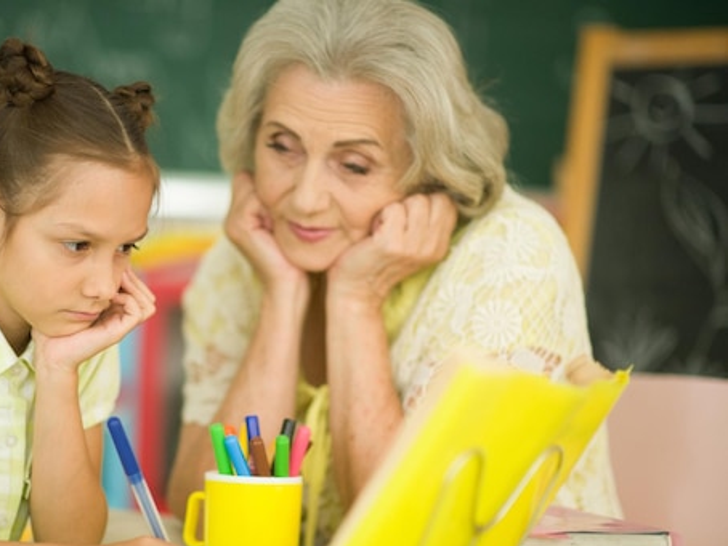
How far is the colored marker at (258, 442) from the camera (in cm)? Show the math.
Opposite edges: (249, 415), (262, 476)
Real size parallel to the image plane ≈ 5.6 cm
Size in pixels = √((262 - 249)² + (476 - 415)²) = 62 px
Focal length ≈ 2900 px
Distance from the camera = focal length × real size / size in pixels = 2900 × 5.6 / 62 = 261.9 cm
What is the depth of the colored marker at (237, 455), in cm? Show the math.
Opposite edges: (228, 434), (245, 476)
Real size parallel to the image plane ≈ 4.0 cm
Size in pixels = √((245 - 228)² + (476 - 434)²) = 45 px
Distance from the camera = focal length × real size / size in pixels = 2900 × 4.0 / 45 = 257.8 cm
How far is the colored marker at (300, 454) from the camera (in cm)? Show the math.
Opposite edges: (305, 425), (292, 477)
Real size parallel to the image plane ≈ 4.8 cm
Size in pixels = √((305 - 292)² + (477 - 425)²) = 54 px
Distance from the camera = focal length × real size / size in pixels = 2900 × 4.8 / 54 = 257.8 cm
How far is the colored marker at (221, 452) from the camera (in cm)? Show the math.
Opposite edges: (215, 423), (226, 475)
Real size parallel to the image plane ≈ 4.7 cm
Size in pixels = √((226 - 215)² + (475 - 423)²) = 53 px
Distance from the camera = focal length × real size / size in pixels = 2900 × 4.7 / 53 = 257.2 cm
